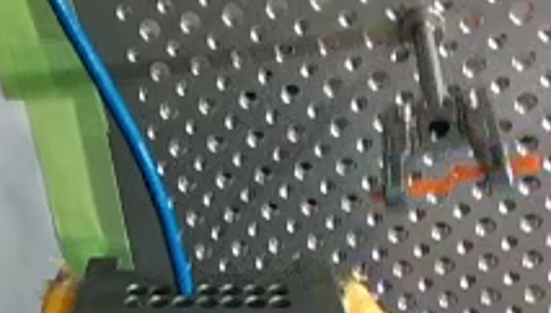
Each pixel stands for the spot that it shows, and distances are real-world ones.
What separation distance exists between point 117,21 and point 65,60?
34 mm

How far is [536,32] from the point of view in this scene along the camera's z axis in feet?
1.135

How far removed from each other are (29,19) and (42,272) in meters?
0.147

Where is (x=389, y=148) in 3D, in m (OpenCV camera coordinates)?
(0.032, -0.002, 0.227)

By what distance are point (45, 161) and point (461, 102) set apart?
0.769ft

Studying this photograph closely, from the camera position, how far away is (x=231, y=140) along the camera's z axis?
0.381m

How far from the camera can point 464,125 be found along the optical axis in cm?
23.7

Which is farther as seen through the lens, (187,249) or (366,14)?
(187,249)

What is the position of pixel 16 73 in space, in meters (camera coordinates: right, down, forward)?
(-0.128, -0.041, 0.380)

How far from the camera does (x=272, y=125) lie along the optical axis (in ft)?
1.232

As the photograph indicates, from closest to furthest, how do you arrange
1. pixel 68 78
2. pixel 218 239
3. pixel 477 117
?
pixel 477 117, pixel 68 78, pixel 218 239

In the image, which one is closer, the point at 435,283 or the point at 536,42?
the point at 536,42

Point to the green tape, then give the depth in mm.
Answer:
(19,42), 373 mm

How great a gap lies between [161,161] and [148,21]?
71 mm

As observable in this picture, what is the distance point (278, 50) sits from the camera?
36.3cm

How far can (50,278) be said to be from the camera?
16.72 inches

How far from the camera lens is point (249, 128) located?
378mm

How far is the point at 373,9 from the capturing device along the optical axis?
349mm

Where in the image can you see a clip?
[443,153]
